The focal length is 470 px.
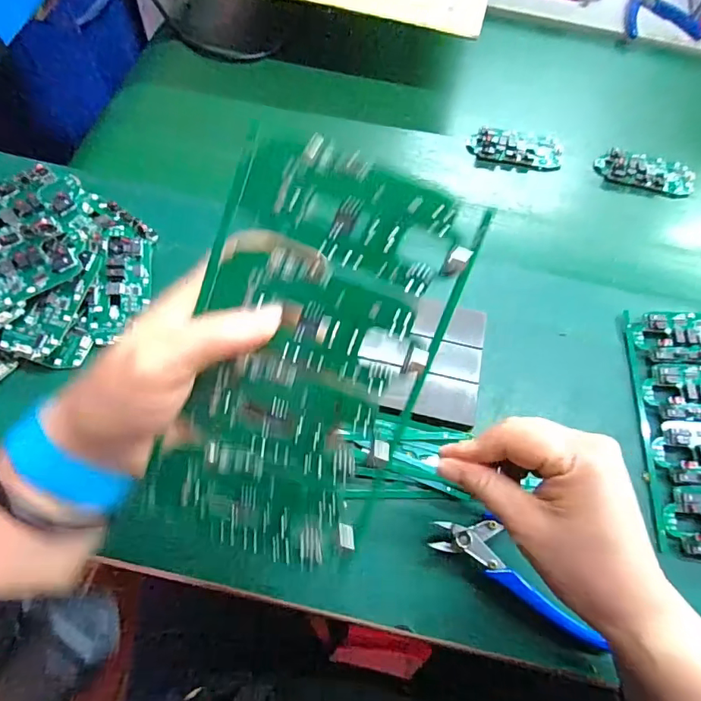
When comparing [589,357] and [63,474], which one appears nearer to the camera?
[63,474]

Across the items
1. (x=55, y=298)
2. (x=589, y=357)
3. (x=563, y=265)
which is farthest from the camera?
(x=563, y=265)

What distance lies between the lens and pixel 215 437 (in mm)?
224

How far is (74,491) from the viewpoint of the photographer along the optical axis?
221 millimetres

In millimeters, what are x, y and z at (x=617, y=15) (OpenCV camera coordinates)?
(331, -416, 589)

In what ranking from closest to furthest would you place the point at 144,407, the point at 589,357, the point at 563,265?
the point at 144,407
the point at 589,357
the point at 563,265

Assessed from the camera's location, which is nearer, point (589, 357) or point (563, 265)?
point (589, 357)

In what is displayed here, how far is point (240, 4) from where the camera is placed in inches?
22.33

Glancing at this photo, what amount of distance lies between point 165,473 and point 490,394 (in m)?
0.244

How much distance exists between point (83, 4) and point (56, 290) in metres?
0.497

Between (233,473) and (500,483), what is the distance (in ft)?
0.443

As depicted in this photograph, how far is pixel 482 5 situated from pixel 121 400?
19.84 inches

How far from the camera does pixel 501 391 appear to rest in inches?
14.54

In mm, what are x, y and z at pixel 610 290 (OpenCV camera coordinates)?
(232, -54, 422)

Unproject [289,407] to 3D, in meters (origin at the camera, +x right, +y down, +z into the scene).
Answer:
(-0.029, 0.027, 0.222)

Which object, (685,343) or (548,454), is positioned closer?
(548,454)

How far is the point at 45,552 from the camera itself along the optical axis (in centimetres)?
21.8

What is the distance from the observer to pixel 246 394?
0.723 feet

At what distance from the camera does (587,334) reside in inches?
15.58

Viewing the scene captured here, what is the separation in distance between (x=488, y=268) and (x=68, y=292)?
0.336 meters

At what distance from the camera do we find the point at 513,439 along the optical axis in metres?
0.240

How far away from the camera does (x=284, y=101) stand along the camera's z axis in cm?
48.4

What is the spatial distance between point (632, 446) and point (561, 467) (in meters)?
0.179
